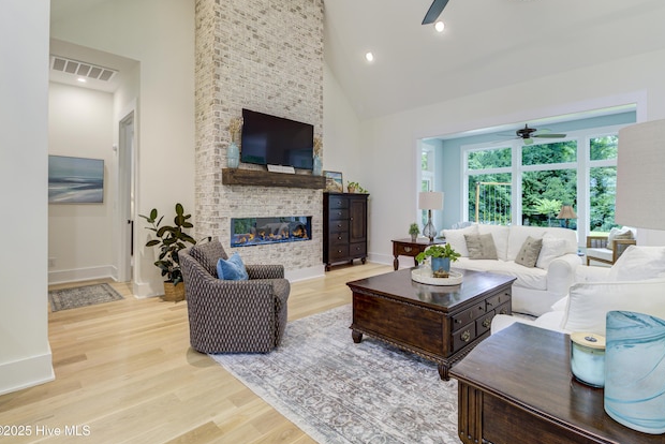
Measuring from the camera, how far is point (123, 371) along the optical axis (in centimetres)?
250

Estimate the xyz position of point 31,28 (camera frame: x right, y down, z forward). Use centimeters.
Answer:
(-204, -131, 228)

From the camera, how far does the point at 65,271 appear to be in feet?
17.2

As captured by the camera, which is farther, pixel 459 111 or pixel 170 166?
pixel 459 111

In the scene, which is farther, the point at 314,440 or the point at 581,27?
the point at 581,27

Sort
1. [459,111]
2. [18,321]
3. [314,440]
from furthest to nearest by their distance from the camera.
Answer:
[459,111] → [18,321] → [314,440]

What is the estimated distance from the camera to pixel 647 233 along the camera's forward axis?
12.8 ft

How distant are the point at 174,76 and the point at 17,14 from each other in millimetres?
2514

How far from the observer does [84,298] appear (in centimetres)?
435

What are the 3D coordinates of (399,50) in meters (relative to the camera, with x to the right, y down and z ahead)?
(1.10, -2.80, 5.43)

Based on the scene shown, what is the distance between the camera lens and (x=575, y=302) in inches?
55.1

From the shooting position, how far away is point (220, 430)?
6.06 ft

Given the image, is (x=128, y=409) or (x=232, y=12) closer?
(x=128, y=409)

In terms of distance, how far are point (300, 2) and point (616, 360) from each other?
608 cm

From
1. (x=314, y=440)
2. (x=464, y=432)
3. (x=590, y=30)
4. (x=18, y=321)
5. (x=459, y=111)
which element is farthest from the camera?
(x=459, y=111)

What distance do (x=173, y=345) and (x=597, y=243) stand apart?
6907 millimetres

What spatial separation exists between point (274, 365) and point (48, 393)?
148 centimetres

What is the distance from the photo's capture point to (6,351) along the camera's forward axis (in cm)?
224

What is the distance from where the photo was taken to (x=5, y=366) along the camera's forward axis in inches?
87.5

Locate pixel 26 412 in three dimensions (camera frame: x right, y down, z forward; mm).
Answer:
(-1840, 1145, 2014)

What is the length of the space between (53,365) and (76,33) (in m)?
3.65

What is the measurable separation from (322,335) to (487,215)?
7.02m

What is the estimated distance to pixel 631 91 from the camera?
13.3ft
